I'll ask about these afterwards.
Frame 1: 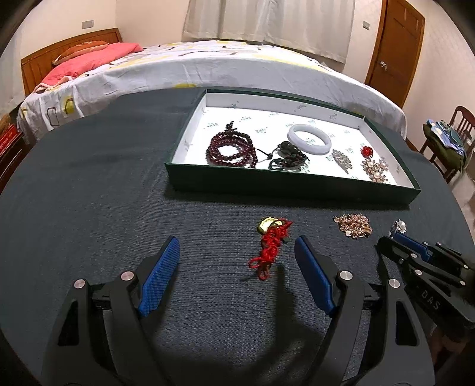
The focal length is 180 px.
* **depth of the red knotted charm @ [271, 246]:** 13.2 centimeters
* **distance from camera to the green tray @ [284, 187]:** 16.3 centimeters
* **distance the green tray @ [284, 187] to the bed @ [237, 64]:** 45.3 centimeters
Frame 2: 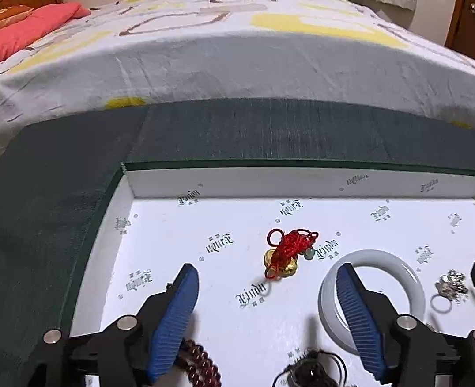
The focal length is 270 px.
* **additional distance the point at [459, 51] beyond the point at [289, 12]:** 84.5 centimeters
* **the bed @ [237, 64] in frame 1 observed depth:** 43.4 centimeters
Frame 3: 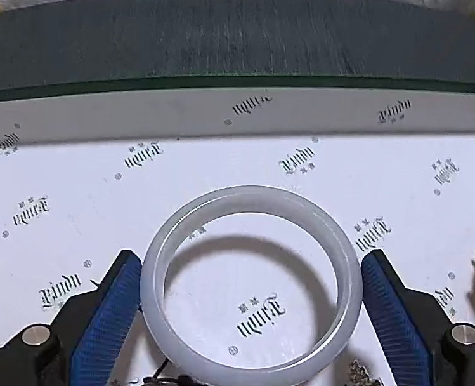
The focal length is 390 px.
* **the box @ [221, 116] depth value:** 17.8 centimeters
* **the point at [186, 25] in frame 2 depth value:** 41.0 centimeters
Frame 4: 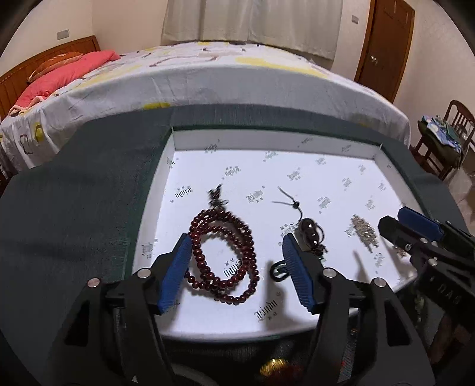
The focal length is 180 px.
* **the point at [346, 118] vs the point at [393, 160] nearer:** The point at [393, 160]
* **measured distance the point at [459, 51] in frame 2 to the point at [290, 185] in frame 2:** 226.8 centimeters
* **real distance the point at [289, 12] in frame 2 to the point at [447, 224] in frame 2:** 54.4 centimeters
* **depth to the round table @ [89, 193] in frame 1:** 15.9 centimeters
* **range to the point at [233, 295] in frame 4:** 11.9 centimeters
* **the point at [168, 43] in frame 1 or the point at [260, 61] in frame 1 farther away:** The point at [168, 43] in frame 1
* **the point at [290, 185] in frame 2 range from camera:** 19.8 centimeters
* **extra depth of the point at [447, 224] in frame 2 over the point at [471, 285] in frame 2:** 4.0 centimeters
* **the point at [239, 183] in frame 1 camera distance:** 16.1 centimeters
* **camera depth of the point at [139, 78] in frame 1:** 44.5 centimeters
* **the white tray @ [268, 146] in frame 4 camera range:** 23.3 centimeters
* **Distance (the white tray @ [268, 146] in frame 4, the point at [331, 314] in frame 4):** 21.2 centimeters
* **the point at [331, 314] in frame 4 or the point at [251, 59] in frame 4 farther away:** The point at [251, 59] in frame 4
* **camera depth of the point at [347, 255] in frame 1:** 14.0 centimeters
